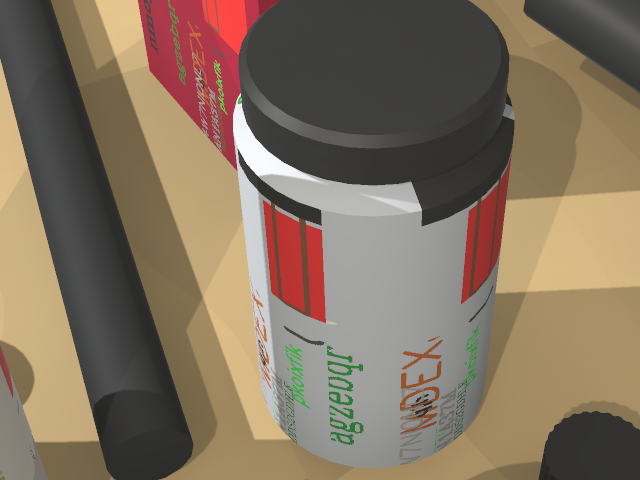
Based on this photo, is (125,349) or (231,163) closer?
(125,349)

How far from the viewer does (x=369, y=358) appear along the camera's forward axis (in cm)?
30.9

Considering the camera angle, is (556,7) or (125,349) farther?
(125,349)

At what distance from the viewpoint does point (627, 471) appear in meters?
0.330

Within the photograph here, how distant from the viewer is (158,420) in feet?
1.108

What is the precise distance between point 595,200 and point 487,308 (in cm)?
11.8

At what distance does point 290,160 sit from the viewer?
272 mm

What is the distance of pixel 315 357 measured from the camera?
1.035ft

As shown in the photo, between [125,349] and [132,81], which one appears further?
[132,81]

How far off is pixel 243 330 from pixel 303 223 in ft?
0.384

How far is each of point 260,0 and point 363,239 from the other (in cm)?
11.0

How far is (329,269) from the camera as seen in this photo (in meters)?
0.287

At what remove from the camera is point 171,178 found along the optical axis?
17.25 inches

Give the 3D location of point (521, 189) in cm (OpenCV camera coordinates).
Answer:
(7.1, -1.8, 42.9)

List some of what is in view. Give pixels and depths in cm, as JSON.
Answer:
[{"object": "jar", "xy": [373, 218], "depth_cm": 27.2}]

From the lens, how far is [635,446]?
0.335 metres

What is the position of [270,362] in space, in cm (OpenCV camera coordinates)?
(-1.4, 3.4, 33.7)

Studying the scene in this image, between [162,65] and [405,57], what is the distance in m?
0.202
